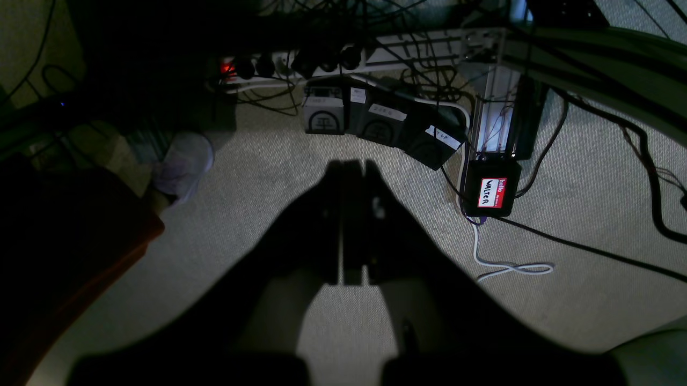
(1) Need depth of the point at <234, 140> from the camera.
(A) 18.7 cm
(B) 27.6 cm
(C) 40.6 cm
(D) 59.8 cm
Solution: C
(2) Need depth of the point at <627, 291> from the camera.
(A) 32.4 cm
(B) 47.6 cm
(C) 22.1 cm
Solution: B
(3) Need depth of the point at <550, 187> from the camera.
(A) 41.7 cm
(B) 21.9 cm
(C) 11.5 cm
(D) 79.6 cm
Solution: A
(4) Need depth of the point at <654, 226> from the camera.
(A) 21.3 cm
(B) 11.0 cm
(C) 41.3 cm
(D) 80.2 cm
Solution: C
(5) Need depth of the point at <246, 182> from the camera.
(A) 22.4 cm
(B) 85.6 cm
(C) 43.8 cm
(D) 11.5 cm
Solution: C
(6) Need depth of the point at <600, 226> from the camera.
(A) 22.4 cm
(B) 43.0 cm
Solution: B
